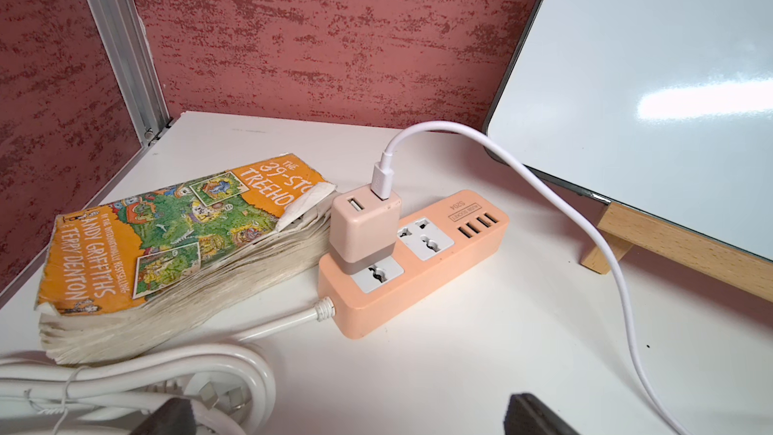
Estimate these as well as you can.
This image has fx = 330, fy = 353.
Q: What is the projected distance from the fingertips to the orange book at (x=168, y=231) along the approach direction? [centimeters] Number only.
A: 15
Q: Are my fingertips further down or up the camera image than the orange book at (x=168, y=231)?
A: down
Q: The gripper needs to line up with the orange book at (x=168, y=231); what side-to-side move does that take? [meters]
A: 0.13 left
